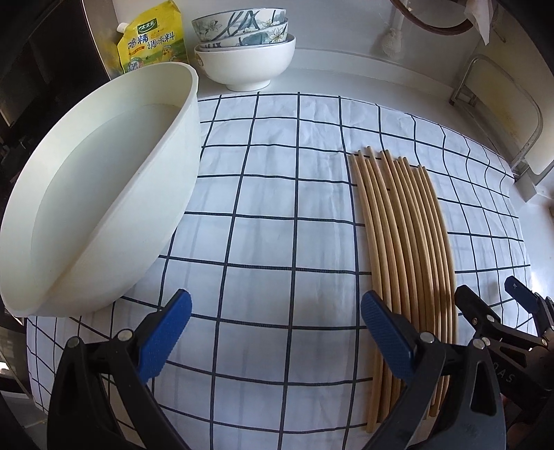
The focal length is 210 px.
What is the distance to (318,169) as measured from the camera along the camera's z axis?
18.1 centimetres

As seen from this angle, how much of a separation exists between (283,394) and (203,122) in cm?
26.5

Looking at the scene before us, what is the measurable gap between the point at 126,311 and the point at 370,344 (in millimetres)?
183

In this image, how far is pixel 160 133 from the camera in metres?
0.174

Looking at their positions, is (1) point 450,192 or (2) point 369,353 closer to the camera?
(2) point 369,353

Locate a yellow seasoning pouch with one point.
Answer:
[152,38]

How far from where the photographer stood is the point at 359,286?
0.138m

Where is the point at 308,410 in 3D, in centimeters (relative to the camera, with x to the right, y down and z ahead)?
(2.1, 11.6, 10.1)

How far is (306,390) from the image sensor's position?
108 millimetres

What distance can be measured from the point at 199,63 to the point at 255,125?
5.04 inches

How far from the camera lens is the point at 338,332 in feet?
0.409

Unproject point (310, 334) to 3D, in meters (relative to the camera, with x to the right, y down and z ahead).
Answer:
(0.022, 0.066, 0.124)

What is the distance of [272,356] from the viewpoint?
0.388ft

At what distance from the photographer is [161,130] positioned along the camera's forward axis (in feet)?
0.577

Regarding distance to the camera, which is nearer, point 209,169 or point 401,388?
point 401,388

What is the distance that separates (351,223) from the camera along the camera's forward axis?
0.158 m

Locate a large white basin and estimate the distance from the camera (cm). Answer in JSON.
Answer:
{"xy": [97, 194], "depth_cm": 14.5}

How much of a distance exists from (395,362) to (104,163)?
281mm

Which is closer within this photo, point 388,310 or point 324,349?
point 388,310
